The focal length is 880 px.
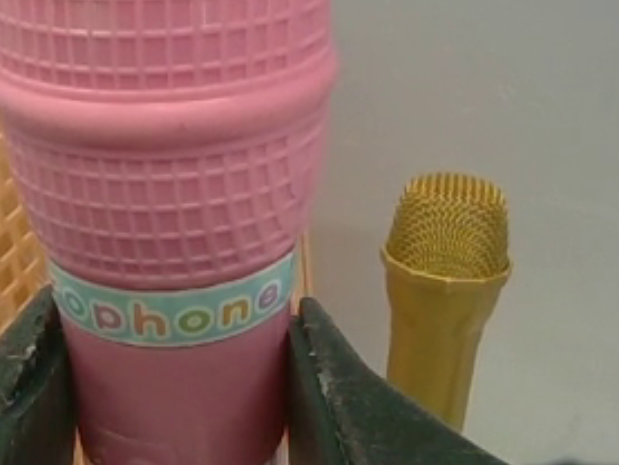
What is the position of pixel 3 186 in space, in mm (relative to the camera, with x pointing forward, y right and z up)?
(485, -175, 26)

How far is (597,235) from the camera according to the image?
48.1 centimetres

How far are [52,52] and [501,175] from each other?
416mm

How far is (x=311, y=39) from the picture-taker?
0.102m

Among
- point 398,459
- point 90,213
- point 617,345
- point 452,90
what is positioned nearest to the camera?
point 398,459

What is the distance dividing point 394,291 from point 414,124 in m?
0.171

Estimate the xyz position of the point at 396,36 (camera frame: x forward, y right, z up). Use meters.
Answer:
(0.465, 0.045, 0.103)

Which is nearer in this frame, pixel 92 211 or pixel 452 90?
pixel 92 211

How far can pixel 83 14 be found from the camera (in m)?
0.090

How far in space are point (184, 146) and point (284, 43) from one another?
0.053ft

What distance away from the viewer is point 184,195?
0.100 meters

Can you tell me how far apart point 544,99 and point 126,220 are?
0.376 metres

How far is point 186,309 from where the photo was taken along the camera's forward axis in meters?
0.110

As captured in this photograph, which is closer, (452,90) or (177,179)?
(177,179)

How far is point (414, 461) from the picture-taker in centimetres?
8.1

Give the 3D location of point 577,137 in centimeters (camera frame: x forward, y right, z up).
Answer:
(44.9, 13.3, 4.8)

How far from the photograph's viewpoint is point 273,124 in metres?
0.100

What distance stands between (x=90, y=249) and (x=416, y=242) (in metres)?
0.233

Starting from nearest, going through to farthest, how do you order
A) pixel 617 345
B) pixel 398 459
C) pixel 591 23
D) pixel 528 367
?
pixel 398 459 → pixel 591 23 → pixel 617 345 → pixel 528 367

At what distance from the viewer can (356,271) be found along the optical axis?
593mm

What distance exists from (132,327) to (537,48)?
0.359 metres

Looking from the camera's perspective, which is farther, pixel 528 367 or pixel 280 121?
pixel 528 367

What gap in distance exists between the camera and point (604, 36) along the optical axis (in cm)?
41.1
